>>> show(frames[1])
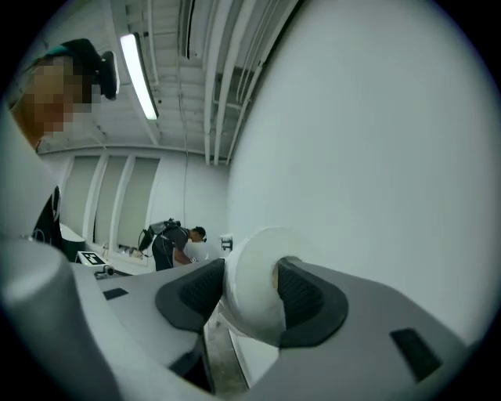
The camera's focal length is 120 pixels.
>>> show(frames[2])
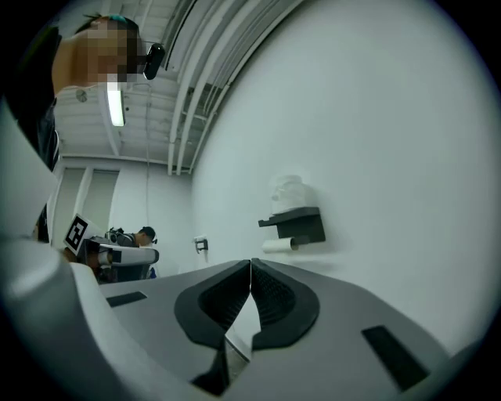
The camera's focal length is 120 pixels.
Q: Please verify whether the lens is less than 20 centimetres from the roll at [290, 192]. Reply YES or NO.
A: NO
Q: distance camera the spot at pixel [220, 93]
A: 103 centimetres
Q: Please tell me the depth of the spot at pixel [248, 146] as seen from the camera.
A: 67 centimetres
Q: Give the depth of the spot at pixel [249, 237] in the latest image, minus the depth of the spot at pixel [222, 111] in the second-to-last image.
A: -64 centimetres
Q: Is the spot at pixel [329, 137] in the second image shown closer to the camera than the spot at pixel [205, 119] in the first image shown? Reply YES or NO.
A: YES
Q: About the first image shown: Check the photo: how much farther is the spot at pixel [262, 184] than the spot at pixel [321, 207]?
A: 38 centimetres
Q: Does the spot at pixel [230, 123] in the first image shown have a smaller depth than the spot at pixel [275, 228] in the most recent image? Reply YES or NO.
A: NO
